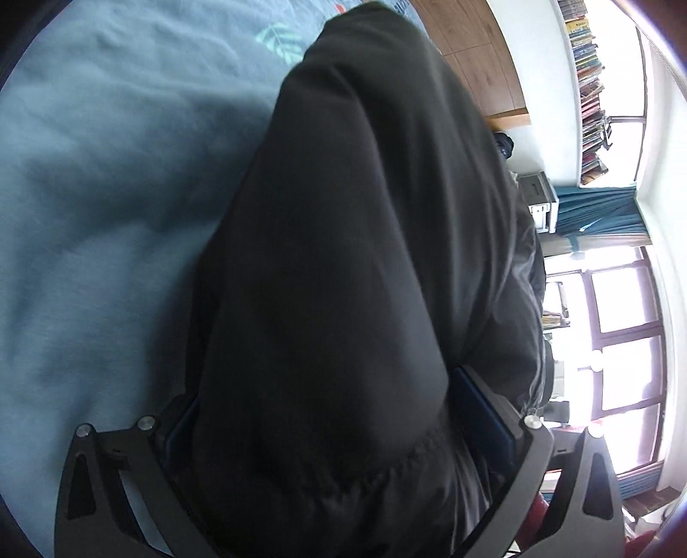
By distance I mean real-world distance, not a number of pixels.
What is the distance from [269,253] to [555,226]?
2277 millimetres

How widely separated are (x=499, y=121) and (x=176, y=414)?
1733 mm

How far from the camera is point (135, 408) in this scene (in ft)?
0.231

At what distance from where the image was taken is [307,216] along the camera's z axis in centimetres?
6.2

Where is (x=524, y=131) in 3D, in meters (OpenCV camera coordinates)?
(1.153, -0.984, 1.118)

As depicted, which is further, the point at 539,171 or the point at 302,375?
the point at 539,171

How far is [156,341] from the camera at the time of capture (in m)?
0.083

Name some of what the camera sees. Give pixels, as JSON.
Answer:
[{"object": "black padded jacket", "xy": [352, 266]}, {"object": "blue bedspread", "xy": [99, 206]}]

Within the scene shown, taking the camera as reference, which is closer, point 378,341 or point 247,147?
point 378,341

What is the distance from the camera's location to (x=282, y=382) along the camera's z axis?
0.064 meters

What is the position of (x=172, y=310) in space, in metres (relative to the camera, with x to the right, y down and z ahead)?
(-0.067, 0.008, 0.091)

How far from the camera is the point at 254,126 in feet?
0.382

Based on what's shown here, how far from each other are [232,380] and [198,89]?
0.441ft

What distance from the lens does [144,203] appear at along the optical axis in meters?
0.077

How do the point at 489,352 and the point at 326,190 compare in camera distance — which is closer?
the point at 326,190

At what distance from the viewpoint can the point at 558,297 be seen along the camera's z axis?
61.15 inches

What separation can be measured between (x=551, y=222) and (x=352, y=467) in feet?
7.130

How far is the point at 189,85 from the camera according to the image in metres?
0.086
